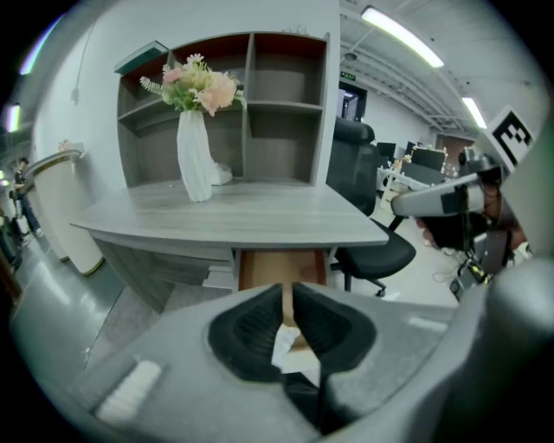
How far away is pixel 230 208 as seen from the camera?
261 millimetres

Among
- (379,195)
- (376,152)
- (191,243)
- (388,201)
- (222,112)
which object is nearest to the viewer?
(191,243)

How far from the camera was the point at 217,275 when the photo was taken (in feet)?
1.878

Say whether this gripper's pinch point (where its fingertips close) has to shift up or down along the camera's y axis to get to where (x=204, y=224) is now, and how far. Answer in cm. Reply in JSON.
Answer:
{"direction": "up", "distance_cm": 4.5}

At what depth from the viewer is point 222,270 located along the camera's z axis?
59.9 centimetres

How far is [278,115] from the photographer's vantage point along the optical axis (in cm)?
43.1

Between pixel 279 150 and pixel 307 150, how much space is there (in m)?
0.120

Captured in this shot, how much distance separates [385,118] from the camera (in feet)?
7.188

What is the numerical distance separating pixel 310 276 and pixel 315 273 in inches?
0.55

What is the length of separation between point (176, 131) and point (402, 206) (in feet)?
2.524

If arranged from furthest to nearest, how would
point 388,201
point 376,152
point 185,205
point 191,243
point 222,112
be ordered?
point 388,201 > point 376,152 > point 222,112 > point 185,205 > point 191,243

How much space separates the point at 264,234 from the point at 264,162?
0.425 meters

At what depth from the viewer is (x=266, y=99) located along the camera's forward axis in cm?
39.2

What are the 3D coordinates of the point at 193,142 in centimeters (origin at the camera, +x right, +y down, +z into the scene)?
(-18.5, -16.3, 21.9)

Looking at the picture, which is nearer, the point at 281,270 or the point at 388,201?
the point at 281,270

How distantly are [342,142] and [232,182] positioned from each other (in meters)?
0.745

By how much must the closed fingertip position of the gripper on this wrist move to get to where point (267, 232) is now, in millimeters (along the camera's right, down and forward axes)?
(-29, -34, 88)

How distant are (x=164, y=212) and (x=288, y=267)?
0.310 m

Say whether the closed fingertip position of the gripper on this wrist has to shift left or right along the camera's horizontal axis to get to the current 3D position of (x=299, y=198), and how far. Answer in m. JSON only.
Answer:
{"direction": "right", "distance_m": 0.040}

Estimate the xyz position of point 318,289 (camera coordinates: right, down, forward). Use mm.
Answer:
(27, 53, 89)

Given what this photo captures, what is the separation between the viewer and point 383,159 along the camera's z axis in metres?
2.053

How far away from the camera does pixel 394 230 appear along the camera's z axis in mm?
727

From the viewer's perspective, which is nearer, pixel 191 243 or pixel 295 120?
pixel 191 243

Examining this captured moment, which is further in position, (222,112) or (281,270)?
(222,112)

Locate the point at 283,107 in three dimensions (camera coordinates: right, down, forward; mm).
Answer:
(6, -370, 353)

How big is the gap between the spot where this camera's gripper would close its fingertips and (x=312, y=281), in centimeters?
20.6

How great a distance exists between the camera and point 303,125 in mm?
456
